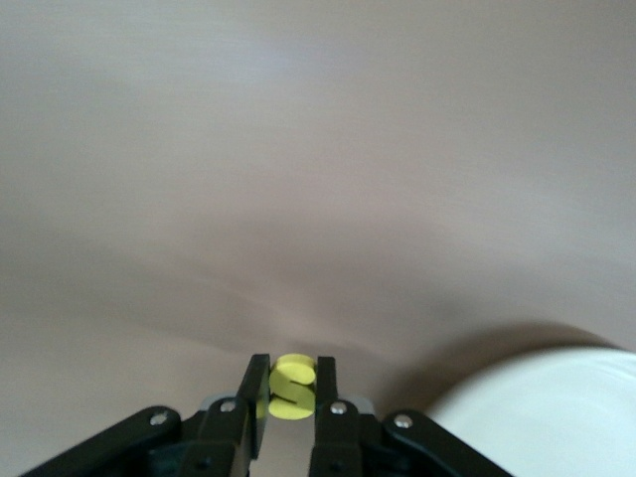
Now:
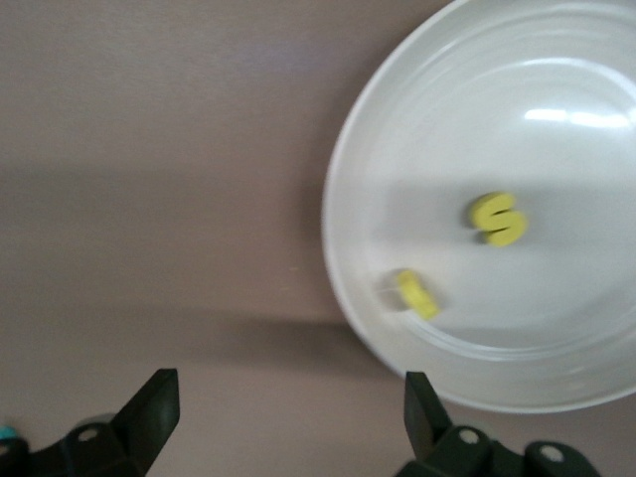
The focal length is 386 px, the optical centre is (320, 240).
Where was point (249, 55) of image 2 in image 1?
[390, 296]
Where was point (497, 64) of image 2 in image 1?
[571, 382]
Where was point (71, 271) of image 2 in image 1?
[119, 406]
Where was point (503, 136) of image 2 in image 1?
[552, 430]
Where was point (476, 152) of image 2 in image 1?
[529, 434]
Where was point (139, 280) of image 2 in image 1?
hidden
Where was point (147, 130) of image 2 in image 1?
[269, 317]
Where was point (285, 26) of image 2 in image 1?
[429, 287]
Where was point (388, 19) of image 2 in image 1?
[507, 314]
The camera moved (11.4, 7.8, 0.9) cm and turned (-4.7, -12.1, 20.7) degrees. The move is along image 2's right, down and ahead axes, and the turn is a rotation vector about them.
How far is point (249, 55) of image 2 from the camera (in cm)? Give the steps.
Same point in image 1: (390, 296)
Lens distortion: small
Without the rotation = (390, 296) rotated by (4.7, 12.1, -20.7) degrees = (487, 222)
Shift in x = 487 - 249 = 238 px
Pixels from centre = 487 - 320 = 167 px
Depth = (focal length × move right - pixels from centre × move ahead) / shift = (386 × 11.4 - 167 × 0.9) / 238 = (4400.4 - 150.3) / 238 = 4250.1 / 238 = 17.9 cm
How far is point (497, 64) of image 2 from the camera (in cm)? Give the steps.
Same point in image 1: (571, 382)
Lens distortion: small
Without the rotation = (571, 382) rotated by (4.7, 12.1, -20.7) degrees = (737, 242)
Shift in x = 737 - 497 = 240 px
Pixels from centre = 737 - 320 = 417 px
Depth = (focal length × move right - pixels from centre × move ahead) / shift = (386 × 11.4 - 417 × 0.9) / 240 = (4400.4 - 375.3) / 240 = 4025.1 / 240 = 16.8 cm
